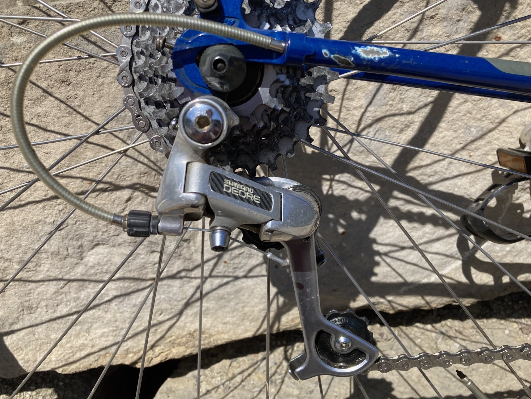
**Measure the shimano deore rear derailleur seen at (x=263, y=221) for me, longest side.
[a] 9 cm
[b] 19 cm**
[b] 19 cm

